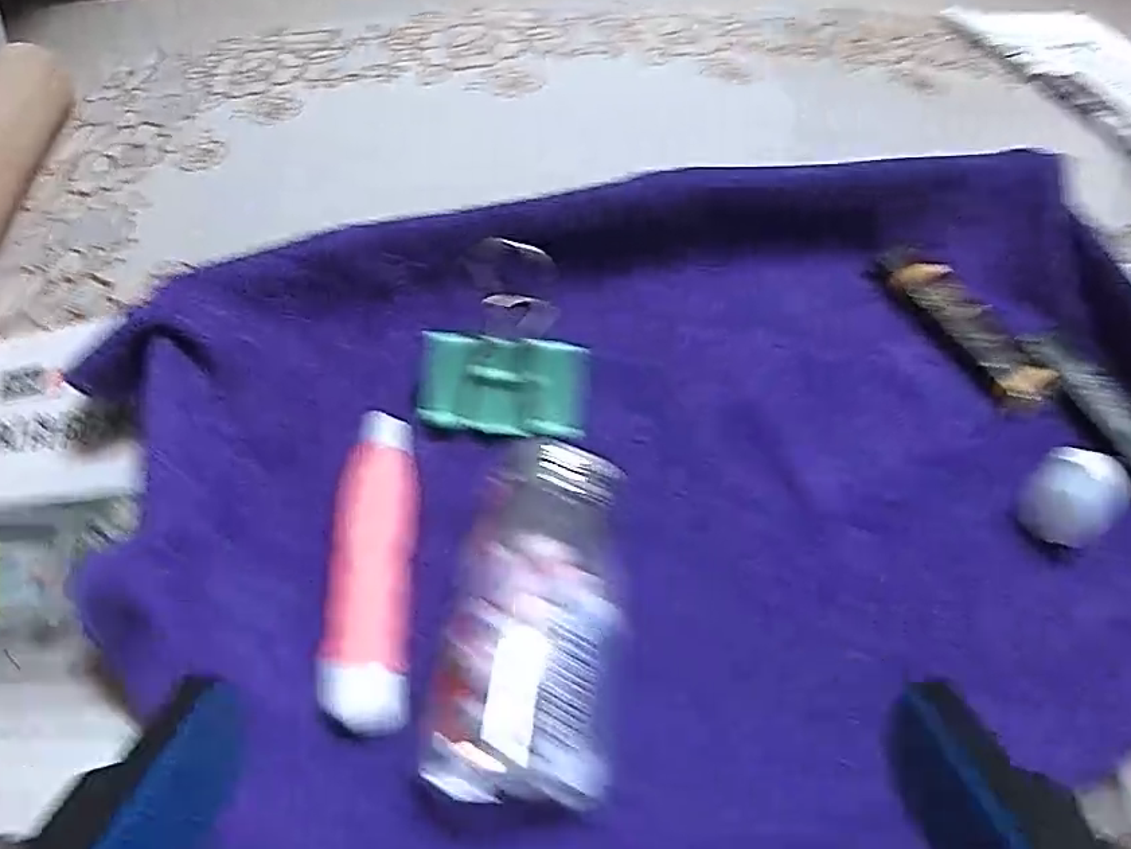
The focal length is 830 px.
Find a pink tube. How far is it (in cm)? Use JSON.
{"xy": [373, 571], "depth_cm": 19.5}
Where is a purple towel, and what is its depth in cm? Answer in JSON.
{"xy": [756, 463], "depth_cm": 23.0}
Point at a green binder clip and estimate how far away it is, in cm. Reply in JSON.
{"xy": [507, 382], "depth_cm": 22.9}
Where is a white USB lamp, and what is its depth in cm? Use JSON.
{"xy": [1072, 497], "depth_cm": 20.5}
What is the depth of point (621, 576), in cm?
20.9
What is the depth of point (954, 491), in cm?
22.8
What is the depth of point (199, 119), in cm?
35.1
